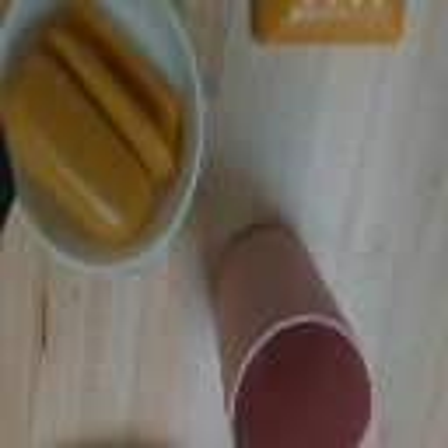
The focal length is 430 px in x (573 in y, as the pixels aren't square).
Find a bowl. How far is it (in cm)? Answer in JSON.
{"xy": [152, 29], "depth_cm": 26.4}
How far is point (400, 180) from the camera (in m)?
0.30
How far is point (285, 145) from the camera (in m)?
0.29
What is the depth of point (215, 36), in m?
0.27
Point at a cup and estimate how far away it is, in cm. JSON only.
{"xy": [295, 372], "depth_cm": 28.3}
